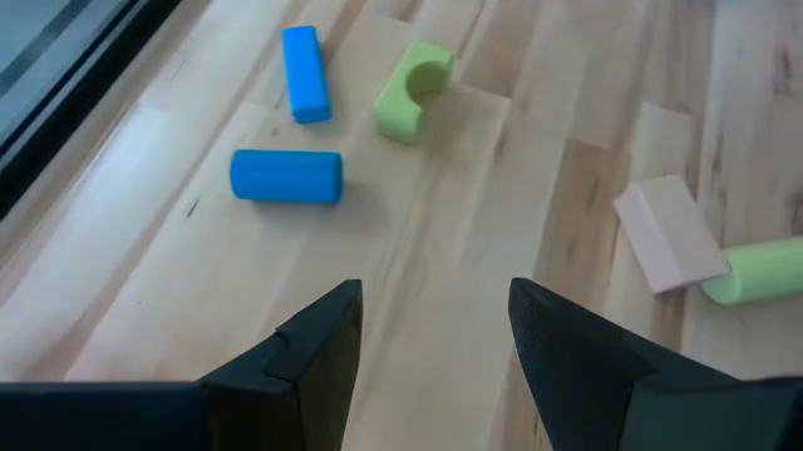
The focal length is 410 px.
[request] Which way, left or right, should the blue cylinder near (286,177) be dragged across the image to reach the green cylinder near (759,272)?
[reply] Right
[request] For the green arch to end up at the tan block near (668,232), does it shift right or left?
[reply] Right
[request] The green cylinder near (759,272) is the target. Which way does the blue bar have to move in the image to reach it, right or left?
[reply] Right
